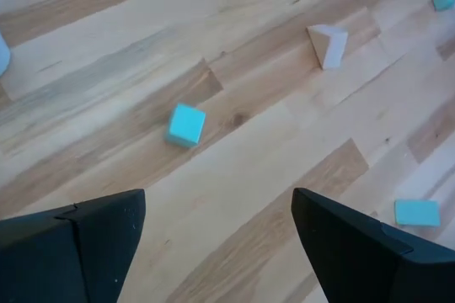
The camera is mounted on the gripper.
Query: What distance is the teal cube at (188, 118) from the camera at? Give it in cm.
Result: 25.3 cm
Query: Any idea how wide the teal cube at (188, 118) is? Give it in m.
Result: 0.030 m
